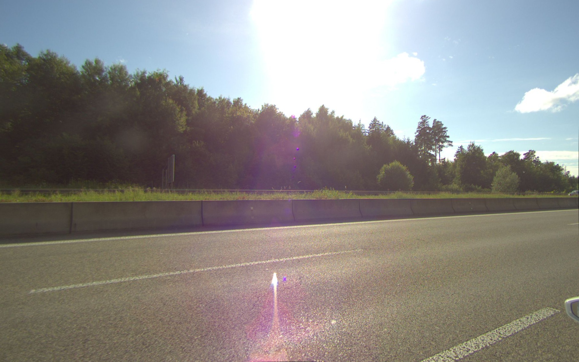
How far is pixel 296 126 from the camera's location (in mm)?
59583

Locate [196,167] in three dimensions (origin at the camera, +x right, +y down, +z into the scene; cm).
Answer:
(-1337, -216, 4180)

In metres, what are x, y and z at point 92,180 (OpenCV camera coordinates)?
(-21.41, -0.23, 31.94)

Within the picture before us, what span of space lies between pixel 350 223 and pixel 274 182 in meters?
36.5

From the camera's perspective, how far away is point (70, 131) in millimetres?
38397

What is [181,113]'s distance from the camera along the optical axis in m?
42.3

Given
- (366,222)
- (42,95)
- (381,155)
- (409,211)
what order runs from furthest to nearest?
1. (381,155)
2. (42,95)
3. (409,211)
4. (366,222)

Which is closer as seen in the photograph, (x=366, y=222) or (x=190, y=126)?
(x=366, y=222)

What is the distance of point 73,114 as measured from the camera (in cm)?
3790

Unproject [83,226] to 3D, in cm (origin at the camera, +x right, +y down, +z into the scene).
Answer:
(-571, 114, 812)

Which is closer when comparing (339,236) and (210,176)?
(339,236)

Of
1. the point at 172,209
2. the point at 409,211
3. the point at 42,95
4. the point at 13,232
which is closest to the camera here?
the point at 13,232

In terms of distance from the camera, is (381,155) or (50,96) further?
(381,155)

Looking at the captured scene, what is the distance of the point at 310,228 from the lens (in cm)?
951

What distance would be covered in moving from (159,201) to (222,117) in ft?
151

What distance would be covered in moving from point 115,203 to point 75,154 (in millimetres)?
31353

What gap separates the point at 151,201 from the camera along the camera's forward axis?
9145 millimetres

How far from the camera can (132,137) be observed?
1598 inches

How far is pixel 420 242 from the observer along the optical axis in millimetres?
7692

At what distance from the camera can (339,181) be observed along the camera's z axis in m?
52.8

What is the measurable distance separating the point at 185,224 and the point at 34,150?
114 ft

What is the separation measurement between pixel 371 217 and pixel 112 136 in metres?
38.9

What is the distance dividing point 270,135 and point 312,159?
9718 millimetres
